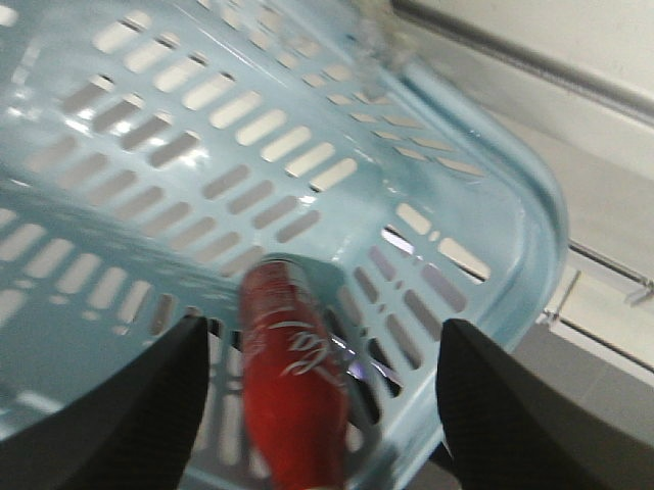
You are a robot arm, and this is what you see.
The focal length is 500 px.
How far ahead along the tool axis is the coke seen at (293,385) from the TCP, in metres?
approximately 0.081 metres

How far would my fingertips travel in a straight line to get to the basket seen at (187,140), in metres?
approximately 0.251 metres

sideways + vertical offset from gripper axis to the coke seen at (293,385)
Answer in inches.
left 0.5 inches, down 2.9 inches

